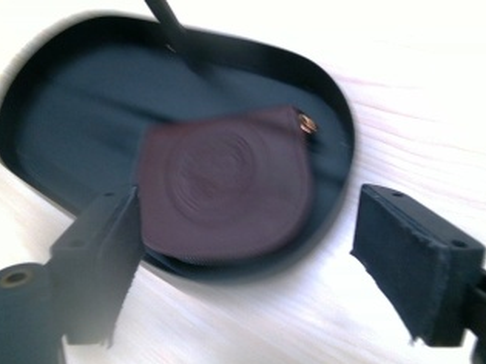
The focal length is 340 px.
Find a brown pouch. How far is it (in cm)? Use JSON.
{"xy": [224, 175], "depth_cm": 18.9}
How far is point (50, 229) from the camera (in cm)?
25.0
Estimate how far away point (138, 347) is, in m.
0.195
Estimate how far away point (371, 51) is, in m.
0.221
